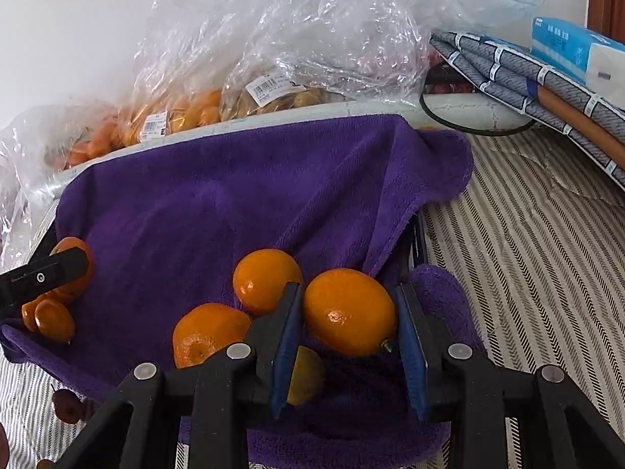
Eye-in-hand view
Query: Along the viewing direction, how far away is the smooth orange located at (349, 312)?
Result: 10.2 cm
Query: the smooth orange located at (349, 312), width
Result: 3.4 cm
